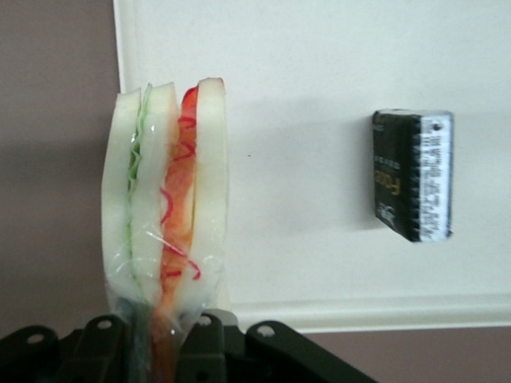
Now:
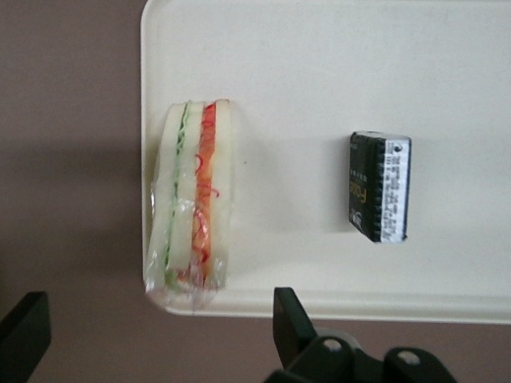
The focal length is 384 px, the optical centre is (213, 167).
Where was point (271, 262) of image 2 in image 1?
[286, 269]
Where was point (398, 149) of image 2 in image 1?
[437, 127]
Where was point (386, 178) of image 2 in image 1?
[424, 163]
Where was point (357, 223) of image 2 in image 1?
[388, 219]
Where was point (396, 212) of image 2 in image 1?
[438, 205]
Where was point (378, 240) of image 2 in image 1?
[417, 239]
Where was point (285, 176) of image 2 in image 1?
[297, 168]
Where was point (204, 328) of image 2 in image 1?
hidden
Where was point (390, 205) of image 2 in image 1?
[430, 197]
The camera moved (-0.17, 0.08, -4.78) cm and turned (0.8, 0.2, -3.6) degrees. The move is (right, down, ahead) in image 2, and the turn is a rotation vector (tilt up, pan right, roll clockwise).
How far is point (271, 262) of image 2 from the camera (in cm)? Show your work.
In image 1: (286, 269)
Lens distortion: small
With the camera's turn undone = (286, 269) rotated by (-0.8, -0.2, 3.6) degrees = (278, 279)
Shift in y = 279 − 262 = 17 px
Pixels from centre = 279 − 167 = 112 px
Depth = (focal length × move down − pixels from centre × move ahead) / shift = (384 × 0.08 − 112 × (-4.78)) / 17 = (30.72 − (-535.36)) / 17 = 566.08 / 17 = 33.3 cm
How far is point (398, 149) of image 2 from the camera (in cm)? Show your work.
In image 1: (437, 127)
Lens distortion: small
With the camera's turn undone = (437, 127) rotated by (-0.8, -0.2, 3.6) degrees = (437, 147)
Shift in x = 437 − 398 = 39 px
Pixels from centre = 437 − 213 = 224 px
Depth = (focal length × move right − pixels from centre × move ahead) / shift = (384 × (-0.17) − 224 × (-4.78)) / 39 = (-65.28 − (-1070.72)) / 39 = 1005.44 / 39 = 25.8 cm
